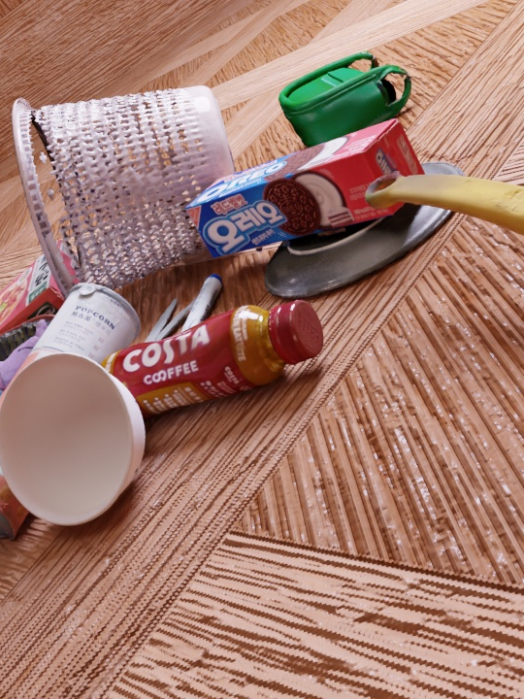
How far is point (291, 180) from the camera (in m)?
0.705
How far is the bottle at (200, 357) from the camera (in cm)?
64.0
